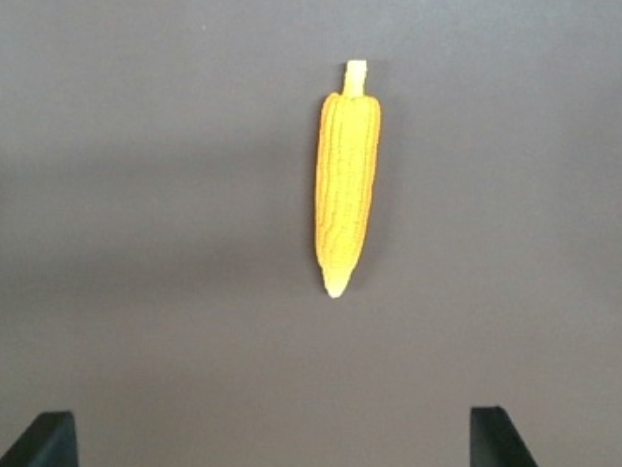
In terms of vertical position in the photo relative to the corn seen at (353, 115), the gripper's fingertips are further down.
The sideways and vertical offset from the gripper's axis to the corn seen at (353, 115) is 4.2 centimetres to the right and 6.2 centimetres up.
